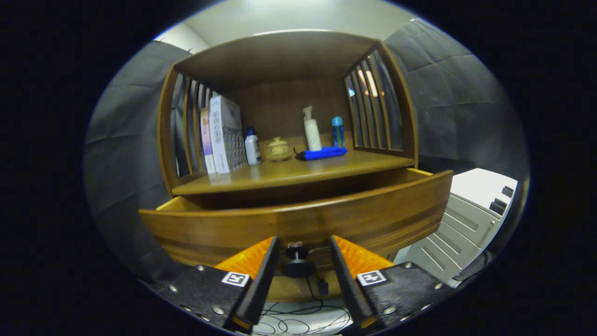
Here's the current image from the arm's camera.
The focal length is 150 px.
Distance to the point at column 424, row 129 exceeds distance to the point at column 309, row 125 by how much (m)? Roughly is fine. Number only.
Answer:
0.23
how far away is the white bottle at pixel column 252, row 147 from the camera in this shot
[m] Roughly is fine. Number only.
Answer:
0.43
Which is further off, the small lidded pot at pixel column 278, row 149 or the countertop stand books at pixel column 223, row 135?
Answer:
small lidded pot
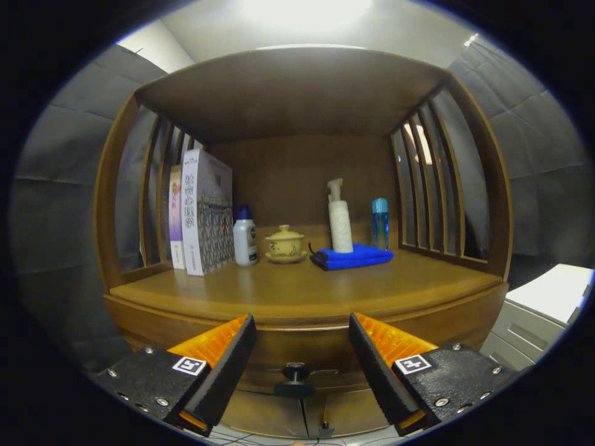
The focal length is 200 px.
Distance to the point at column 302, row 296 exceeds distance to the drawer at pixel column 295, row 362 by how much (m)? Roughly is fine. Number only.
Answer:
0.08
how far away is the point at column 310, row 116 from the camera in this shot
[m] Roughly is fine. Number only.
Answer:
0.41
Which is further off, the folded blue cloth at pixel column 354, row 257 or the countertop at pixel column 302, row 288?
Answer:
folded blue cloth
